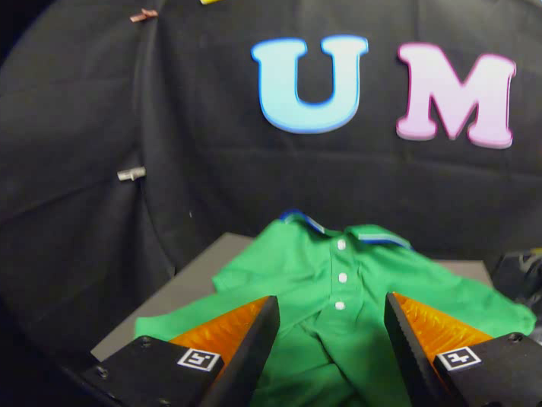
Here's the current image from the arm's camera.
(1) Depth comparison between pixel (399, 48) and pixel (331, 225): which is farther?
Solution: Pixel (331, 225).
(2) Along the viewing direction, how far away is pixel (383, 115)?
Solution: 58 cm.
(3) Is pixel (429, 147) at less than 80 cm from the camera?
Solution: Yes.
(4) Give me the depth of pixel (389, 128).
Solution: 59 cm.
